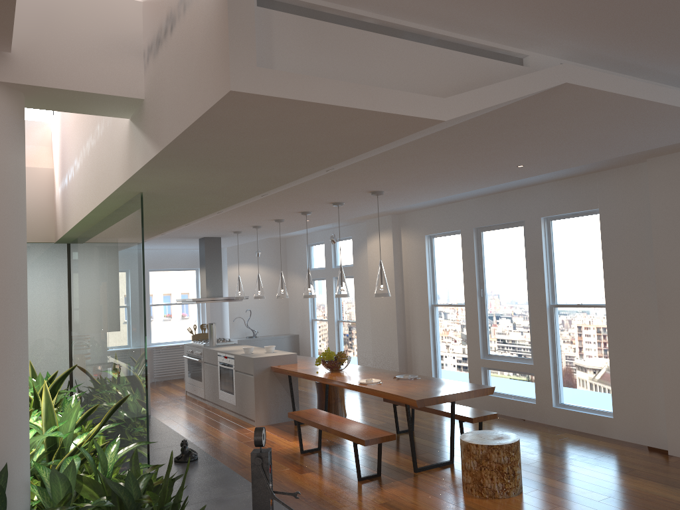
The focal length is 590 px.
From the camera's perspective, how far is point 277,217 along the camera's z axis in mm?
7168

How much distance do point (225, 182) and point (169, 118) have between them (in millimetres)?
952

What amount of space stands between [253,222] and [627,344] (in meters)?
4.50

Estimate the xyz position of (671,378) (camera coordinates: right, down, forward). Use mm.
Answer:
(2981, 1109, 5303)

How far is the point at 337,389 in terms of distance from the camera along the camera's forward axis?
7.46 m

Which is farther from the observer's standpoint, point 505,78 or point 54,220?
point 54,220

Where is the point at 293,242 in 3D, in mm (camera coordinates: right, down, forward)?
(-942, -251, 12023)

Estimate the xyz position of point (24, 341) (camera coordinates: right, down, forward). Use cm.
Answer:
(-138, 38, 257)

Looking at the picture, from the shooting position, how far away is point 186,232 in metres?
8.49

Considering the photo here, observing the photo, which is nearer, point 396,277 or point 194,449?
point 194,449

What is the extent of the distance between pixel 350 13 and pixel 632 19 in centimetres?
120

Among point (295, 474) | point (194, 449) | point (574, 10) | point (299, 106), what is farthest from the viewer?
point (295, 474)

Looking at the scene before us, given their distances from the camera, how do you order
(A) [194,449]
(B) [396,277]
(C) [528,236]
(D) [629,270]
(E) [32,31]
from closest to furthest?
1. (E) [32,31]
2. (A) [194,449]
3. (D) [629,270]
4. (C) [528,236]
5. (B) [396,277]

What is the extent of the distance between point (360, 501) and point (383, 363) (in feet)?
15.3

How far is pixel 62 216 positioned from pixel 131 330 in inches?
101

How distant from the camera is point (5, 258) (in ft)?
8.17

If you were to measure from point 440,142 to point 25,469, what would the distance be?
2.83 metres

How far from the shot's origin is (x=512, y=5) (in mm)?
2293

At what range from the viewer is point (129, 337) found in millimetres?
3848

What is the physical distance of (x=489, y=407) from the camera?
24.3ft

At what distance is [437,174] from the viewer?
4.82 meters

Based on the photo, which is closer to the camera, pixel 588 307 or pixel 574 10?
pixel 574 10

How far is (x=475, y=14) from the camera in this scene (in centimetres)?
235
